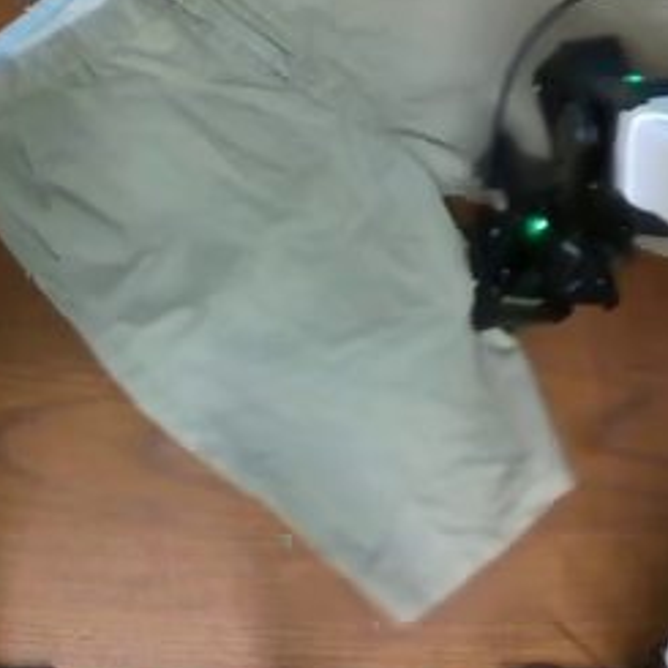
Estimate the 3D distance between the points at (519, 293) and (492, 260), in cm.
2.8
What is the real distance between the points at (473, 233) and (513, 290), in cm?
4.9
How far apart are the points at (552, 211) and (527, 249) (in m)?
0.035
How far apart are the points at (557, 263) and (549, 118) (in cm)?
9.4
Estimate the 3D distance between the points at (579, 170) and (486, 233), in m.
0.131
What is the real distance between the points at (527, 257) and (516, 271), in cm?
1.6
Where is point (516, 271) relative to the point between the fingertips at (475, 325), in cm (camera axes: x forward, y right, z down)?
-9.3, 0.7, -4.3
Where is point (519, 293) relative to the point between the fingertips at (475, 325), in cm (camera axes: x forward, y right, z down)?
-10.2, 0.7, -2.9
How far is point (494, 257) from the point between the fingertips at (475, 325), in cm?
10.7
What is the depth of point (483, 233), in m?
0.844
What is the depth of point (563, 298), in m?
0.836
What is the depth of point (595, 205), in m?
0.763
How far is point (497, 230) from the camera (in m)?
0.849
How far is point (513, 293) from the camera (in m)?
0.824
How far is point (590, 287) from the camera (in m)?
0.849
